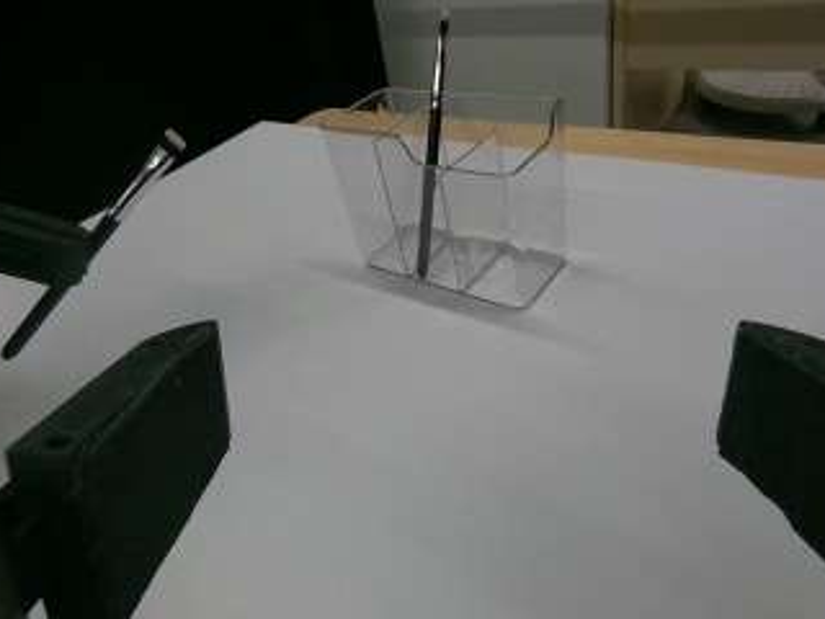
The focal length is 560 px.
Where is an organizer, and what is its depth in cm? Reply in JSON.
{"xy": [496, 254], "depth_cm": 30.2}
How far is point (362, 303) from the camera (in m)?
0.36
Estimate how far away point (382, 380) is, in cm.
29.9
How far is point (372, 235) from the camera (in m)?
0.36
